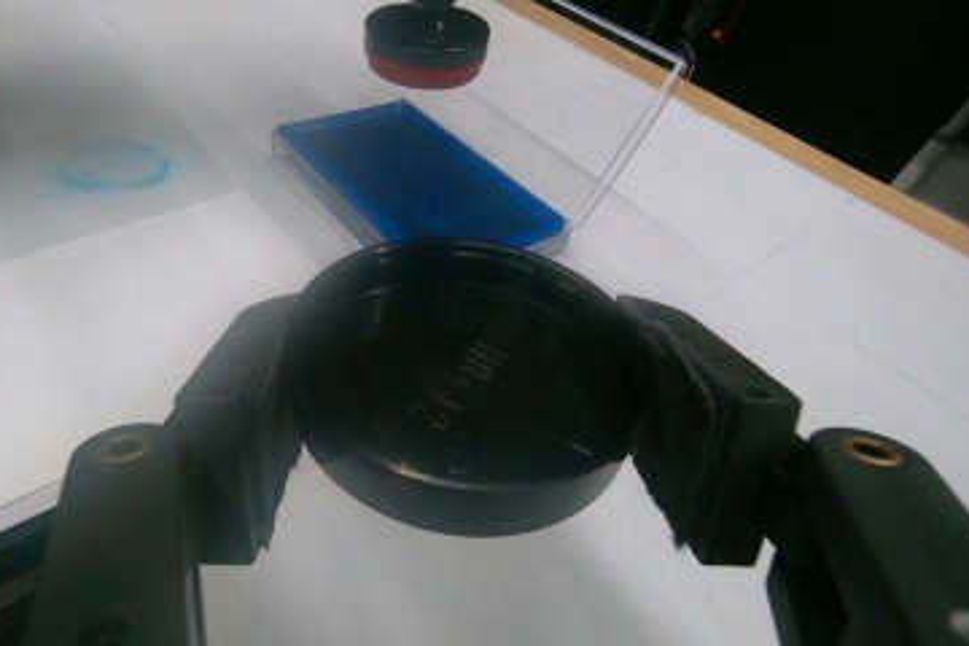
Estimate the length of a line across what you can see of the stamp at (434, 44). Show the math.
Physical size: about 4.9 cm
Edges: (364, 44), (488, 44)
Size in pixels = 488 - 364 = 124 px
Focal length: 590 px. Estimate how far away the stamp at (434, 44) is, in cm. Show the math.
Depth = focal length * physical size / size in pixels = 590 * 4.9 / 124 = 23.3 cm
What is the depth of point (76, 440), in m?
0.183
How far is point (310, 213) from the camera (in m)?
0.280
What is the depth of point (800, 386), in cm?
24.8
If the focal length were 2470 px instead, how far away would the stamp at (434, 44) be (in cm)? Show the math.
Depth = focal length * physical size / size in pixels = 2470 * 4.9 / 124 = 97.6 cm
